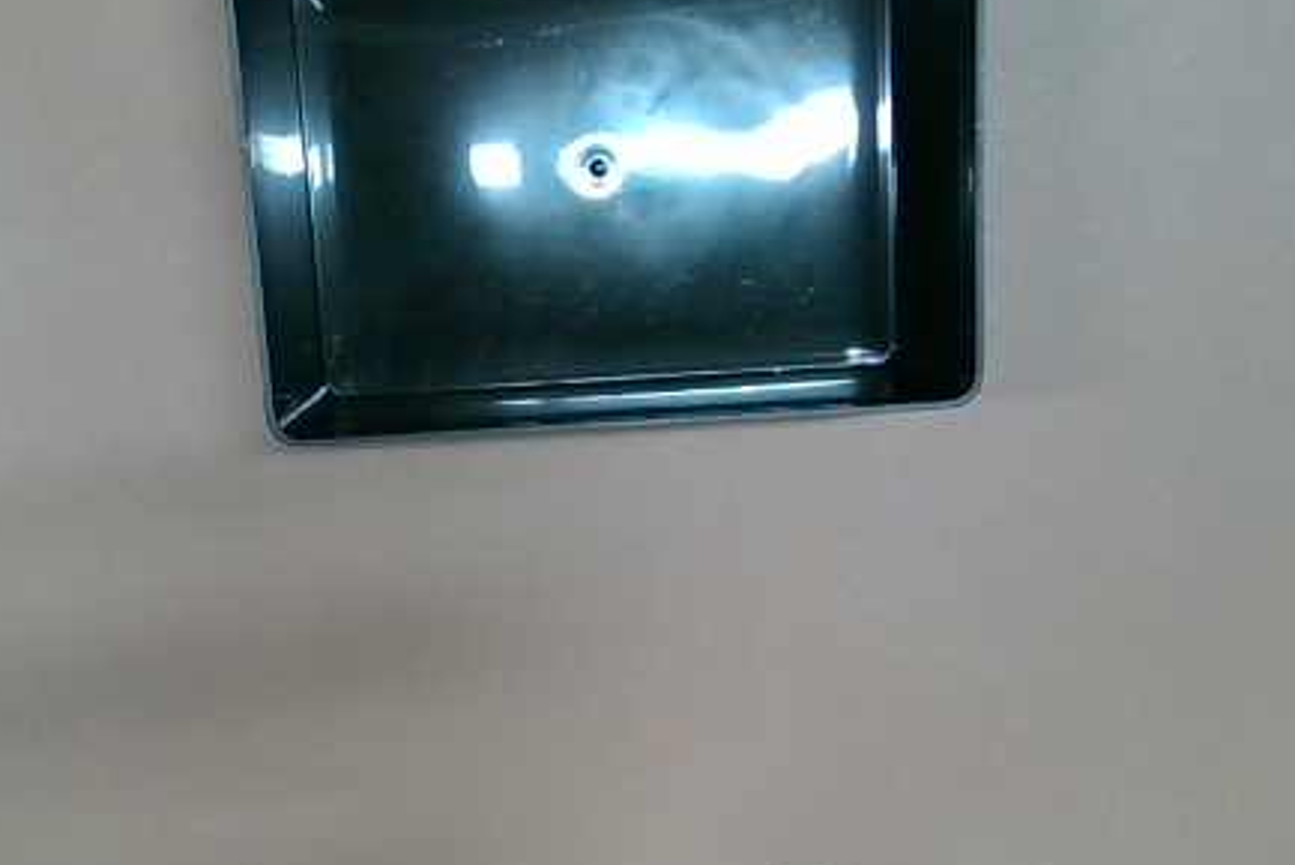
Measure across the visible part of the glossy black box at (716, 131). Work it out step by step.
Actual span ≈ 33.5 cm
Edges: (250, 165), (975, 113)
Apparent span = sqrt((975 - 250)^2 + (165 - 113)^2) = 727 px
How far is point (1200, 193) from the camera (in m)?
0.59
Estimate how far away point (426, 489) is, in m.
0.63
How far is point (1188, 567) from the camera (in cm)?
62.7
